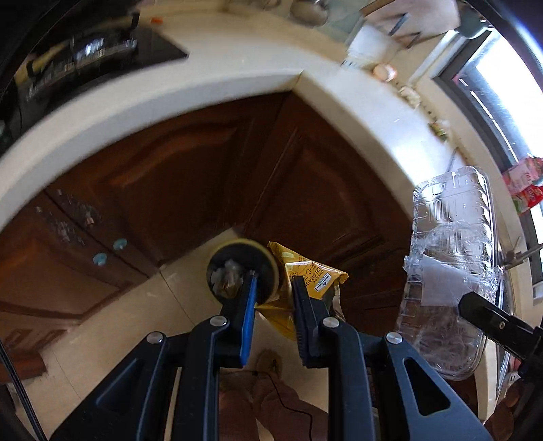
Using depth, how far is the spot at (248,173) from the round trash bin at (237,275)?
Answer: 389mm
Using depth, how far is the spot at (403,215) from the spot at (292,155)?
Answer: 233mm
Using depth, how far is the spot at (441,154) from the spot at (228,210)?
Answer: 637mm
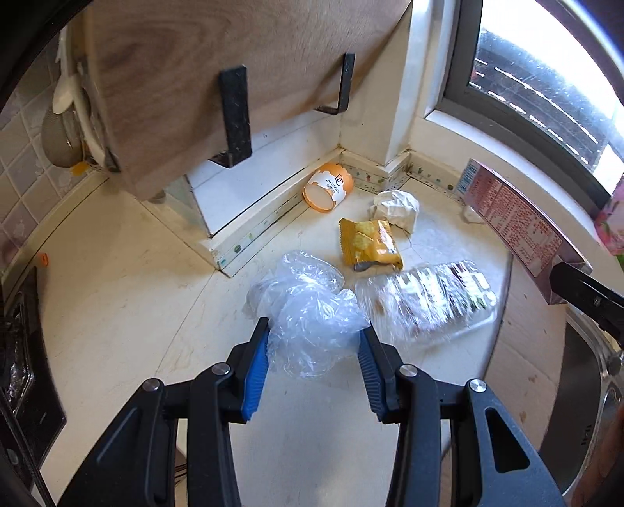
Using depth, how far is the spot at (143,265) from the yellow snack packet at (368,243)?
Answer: 301mm
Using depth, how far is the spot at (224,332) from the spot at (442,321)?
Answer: 227mm
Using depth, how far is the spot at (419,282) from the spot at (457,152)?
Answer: 273mm
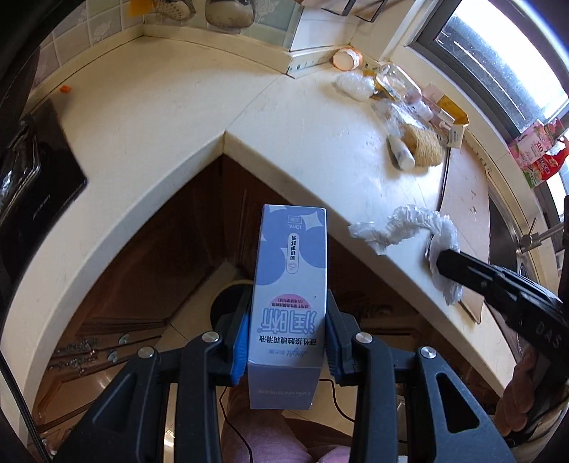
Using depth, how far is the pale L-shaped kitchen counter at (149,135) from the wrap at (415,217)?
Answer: 279mm
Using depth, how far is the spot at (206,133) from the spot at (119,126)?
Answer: 130mm
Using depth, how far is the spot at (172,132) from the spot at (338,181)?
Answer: 198mm
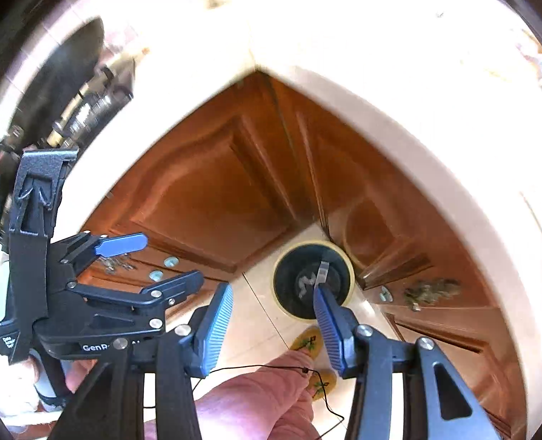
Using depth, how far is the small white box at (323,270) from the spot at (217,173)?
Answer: 525mm
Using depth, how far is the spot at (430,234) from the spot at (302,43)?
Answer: 210mm
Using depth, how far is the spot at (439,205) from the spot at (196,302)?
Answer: 888mm
